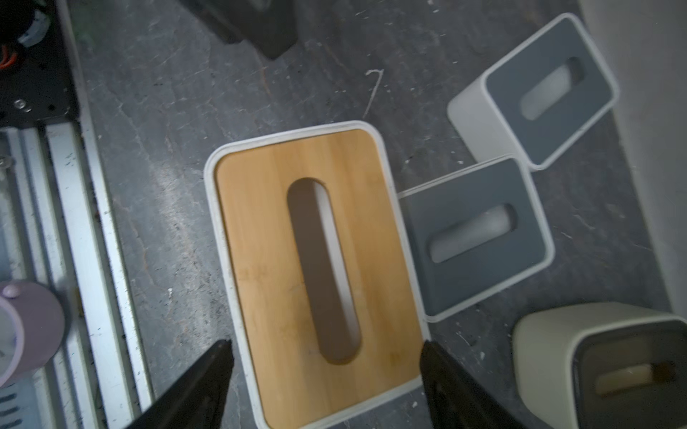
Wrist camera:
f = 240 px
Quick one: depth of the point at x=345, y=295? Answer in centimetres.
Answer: 16.4 cm
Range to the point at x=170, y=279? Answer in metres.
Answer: 0.250 m
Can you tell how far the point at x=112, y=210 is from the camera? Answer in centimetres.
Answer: 24.6 cm
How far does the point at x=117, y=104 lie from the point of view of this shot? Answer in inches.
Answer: 10.0 in
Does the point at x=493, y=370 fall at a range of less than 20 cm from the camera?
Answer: no
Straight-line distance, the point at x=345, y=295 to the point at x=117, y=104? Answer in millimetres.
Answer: 298 mm
